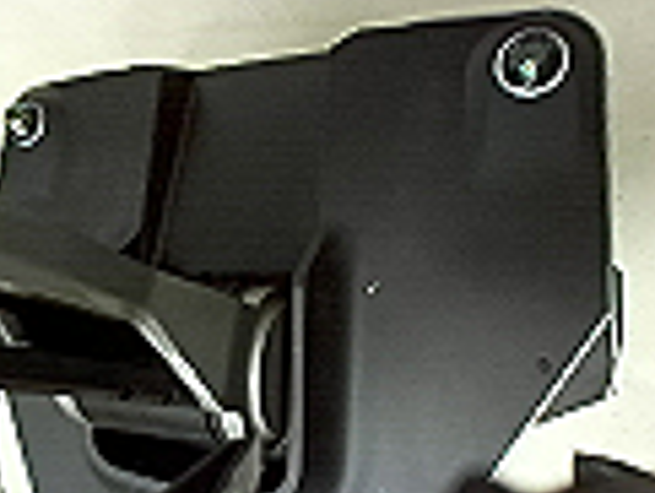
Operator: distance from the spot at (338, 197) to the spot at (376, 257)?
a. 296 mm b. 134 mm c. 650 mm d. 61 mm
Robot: d
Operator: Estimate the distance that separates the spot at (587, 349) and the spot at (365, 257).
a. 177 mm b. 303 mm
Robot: a
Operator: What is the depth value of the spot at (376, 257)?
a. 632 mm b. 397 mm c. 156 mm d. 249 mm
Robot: b
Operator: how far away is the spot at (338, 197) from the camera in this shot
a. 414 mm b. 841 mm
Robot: a
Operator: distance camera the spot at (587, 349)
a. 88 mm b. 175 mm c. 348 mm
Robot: c
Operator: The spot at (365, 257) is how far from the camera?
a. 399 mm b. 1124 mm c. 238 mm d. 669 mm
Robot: a
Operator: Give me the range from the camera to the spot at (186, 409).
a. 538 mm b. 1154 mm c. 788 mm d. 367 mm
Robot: d
